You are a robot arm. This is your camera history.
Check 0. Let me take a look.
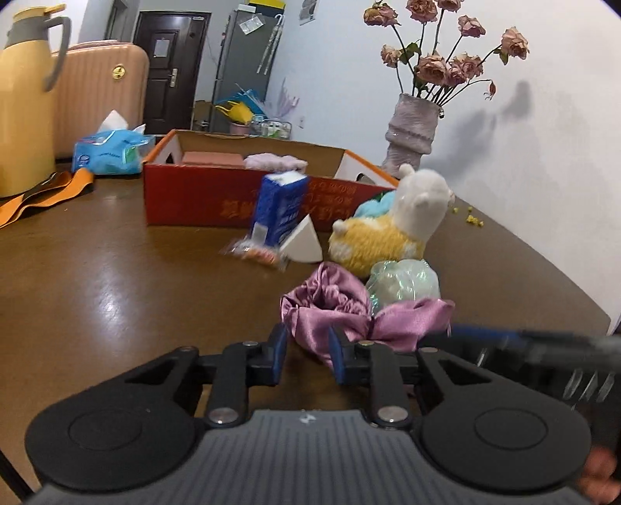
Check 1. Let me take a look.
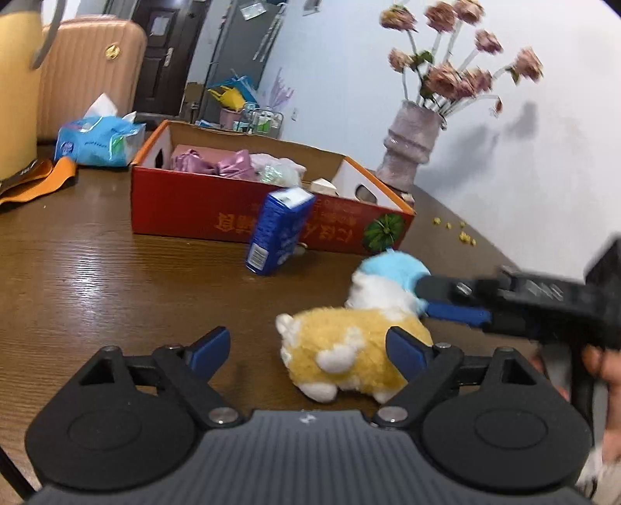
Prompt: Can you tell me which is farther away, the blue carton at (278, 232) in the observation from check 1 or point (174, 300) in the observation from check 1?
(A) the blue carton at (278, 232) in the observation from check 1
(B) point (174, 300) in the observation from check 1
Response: A

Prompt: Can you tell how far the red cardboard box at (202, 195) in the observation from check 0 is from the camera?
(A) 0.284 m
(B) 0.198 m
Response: A

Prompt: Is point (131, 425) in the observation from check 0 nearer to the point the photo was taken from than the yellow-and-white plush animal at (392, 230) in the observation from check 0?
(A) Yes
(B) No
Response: A

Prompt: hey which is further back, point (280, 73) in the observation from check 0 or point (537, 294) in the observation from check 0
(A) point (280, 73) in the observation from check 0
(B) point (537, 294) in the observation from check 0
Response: A

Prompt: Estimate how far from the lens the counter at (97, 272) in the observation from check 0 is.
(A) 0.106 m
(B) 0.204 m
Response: B

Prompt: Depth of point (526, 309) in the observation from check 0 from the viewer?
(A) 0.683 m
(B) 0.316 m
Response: B

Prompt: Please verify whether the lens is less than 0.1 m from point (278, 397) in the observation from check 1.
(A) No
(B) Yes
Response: A

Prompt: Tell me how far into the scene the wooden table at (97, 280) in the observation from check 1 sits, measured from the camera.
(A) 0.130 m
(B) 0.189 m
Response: B

